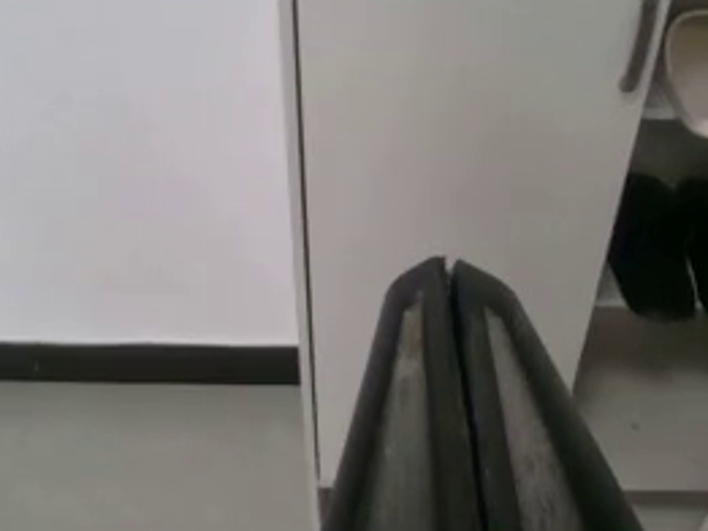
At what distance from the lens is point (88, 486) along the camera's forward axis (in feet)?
4.007

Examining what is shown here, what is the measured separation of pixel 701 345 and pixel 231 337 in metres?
0.665

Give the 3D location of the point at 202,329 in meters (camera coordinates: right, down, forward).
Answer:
(-0.221, 0.093, 1.294)

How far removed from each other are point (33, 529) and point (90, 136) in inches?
20.74

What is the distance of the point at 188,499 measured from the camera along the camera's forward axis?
1205 mm

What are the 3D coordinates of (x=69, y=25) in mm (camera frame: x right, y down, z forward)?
(-311, -261, 997)

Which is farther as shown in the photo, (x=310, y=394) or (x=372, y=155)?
(x=310, y=394)

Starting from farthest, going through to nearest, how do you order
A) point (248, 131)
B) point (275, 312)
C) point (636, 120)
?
point (275, 312)
point (248, 131)
point (636, 120)

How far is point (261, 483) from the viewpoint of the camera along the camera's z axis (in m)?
1.226

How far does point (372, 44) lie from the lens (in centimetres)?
66.6

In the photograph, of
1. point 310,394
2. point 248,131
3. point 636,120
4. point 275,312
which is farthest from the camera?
point 275,312

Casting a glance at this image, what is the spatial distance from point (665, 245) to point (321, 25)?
0.519 metres

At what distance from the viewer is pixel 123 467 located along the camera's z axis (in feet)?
4.078

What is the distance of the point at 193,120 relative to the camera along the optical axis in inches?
42.15

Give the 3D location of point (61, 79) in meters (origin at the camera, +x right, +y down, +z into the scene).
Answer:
(-0.335, -0.212, 1.040)

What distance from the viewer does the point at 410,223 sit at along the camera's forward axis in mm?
779

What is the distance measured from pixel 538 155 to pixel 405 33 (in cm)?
15.7

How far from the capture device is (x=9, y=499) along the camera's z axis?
1.204 meters

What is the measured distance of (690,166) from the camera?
1103mm

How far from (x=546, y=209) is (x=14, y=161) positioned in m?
0.680

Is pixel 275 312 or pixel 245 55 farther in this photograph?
pixel 275 312

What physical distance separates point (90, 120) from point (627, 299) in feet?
2.136

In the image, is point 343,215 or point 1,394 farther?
point 1,394
